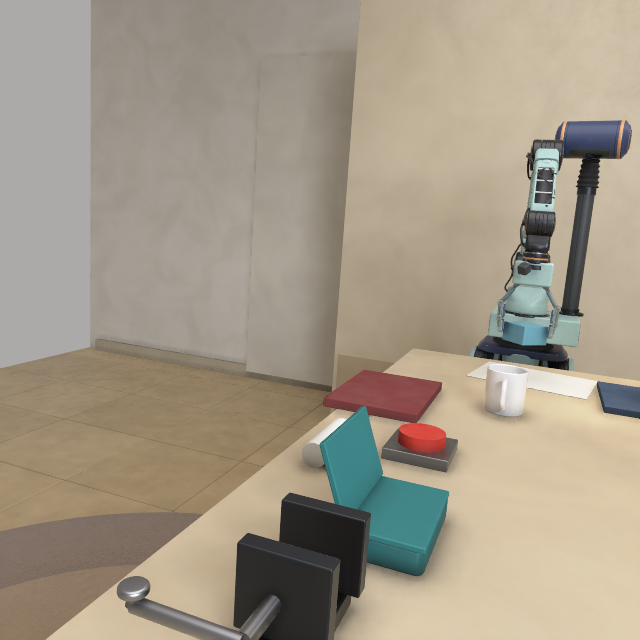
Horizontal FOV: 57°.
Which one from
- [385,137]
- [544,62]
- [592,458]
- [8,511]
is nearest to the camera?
[592,458]

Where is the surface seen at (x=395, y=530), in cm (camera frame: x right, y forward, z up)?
(8.7, 67.8, -24.4)

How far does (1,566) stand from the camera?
6.076 feet

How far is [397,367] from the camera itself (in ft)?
5.292

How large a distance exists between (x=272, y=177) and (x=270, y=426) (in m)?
1.702

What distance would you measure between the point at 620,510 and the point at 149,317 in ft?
13.506

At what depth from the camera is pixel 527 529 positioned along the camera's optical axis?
0.777 metres

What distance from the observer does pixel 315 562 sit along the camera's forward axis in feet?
1.599

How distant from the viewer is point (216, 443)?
9.855 feet

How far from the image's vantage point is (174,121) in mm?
4243

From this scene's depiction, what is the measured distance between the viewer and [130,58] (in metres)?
4.311

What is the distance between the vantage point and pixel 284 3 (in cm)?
382.2

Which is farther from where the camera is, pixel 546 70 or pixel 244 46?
pixel 244 46

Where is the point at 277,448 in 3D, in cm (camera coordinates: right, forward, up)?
(-21.8, 299.4, -65.8)

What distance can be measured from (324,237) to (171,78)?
165.0cm

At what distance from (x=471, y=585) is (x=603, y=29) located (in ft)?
8.908

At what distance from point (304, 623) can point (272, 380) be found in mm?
3716

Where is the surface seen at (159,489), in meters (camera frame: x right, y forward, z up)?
(-0.678, 2.470, -0.716)

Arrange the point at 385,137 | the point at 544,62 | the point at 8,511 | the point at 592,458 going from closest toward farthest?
the point at 592,458 → the point at 8,511 → the point at 544,62 → the point at 385,137

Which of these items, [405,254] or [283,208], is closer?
[405,254]

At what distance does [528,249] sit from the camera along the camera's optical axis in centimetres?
149.5

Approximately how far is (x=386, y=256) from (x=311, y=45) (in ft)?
5.458

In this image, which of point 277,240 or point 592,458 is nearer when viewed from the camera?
point 592,458
